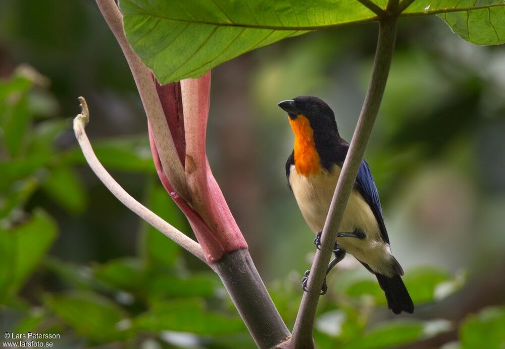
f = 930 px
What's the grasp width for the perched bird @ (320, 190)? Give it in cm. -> 4.9 centimeters.
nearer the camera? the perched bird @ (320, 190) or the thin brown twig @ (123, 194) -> The thin brown twig.
